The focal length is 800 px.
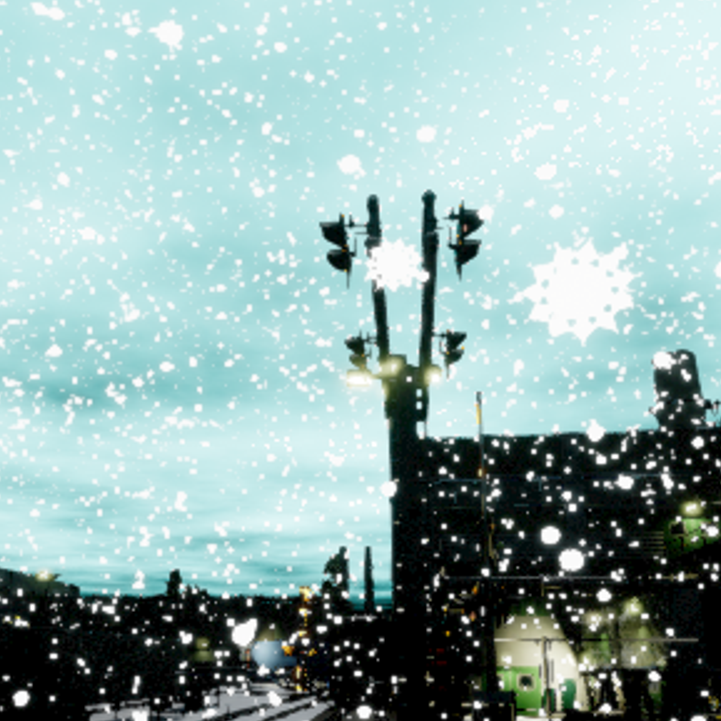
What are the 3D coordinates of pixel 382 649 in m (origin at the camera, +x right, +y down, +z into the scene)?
(1.10, 15.92, 42.33)

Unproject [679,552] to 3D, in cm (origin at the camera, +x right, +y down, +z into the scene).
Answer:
(1655, 1045, 4349)

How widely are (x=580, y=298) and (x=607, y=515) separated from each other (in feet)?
150

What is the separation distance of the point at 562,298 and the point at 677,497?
46968mm

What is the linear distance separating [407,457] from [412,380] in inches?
71.0

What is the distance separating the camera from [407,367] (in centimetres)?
1819

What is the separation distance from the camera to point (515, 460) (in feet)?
150

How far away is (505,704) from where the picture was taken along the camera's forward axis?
586 inches

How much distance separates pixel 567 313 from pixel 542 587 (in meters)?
43.1

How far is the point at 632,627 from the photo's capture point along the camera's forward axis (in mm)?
32477

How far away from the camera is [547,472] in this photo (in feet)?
149

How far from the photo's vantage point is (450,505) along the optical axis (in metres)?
45.3

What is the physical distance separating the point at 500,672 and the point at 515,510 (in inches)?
344

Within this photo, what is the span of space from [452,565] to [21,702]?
3860cm

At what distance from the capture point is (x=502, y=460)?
151 ft

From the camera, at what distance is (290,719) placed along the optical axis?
33637 millimetres

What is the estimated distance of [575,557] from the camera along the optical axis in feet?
19.8

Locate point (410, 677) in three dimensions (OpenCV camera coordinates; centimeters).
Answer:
(96, 649, 1578)
